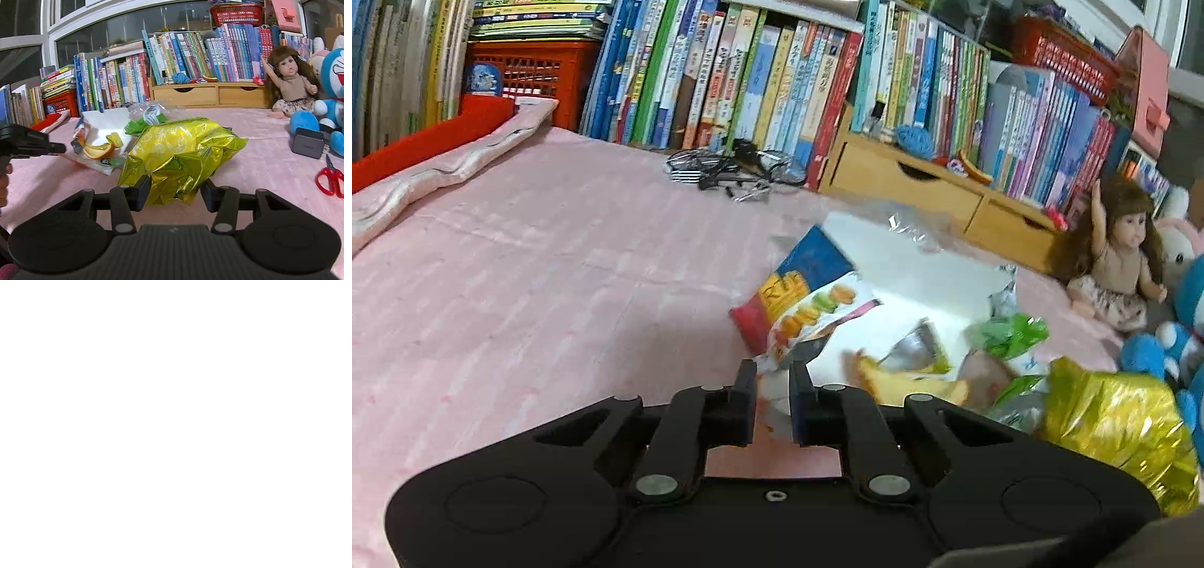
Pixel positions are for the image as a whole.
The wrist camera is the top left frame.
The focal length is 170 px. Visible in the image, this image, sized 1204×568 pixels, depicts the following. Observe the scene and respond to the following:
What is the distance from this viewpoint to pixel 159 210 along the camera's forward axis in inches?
7.94

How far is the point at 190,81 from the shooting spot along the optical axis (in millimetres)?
623

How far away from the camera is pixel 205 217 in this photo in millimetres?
183

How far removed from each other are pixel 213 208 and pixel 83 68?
77.0 cm

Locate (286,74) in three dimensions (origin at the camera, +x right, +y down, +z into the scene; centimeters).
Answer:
(35.8, -20.4, 41.3)

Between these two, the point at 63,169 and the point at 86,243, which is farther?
the point at 63,169

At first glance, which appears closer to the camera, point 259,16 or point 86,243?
point 86,243

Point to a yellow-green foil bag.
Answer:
(176, 147)

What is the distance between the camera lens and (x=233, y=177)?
242 mm

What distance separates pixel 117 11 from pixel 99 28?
20.1 centimetres

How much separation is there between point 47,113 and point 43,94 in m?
0.105

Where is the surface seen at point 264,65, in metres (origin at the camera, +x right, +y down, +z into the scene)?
(0.303, -0.242, 0.456)

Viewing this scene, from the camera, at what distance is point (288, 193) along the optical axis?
0.188m

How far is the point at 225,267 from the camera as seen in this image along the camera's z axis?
3.7 centimetres

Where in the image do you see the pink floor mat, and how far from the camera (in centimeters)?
(268,161), 26.2 centimeters

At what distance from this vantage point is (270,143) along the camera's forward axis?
0.314 m

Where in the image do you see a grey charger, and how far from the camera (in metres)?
(308, 142), 0.247 metres

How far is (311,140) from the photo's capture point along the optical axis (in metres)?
0.241

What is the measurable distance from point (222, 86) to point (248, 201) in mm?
575

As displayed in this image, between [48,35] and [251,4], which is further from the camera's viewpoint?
[48,35]

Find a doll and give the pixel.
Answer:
[291,84]
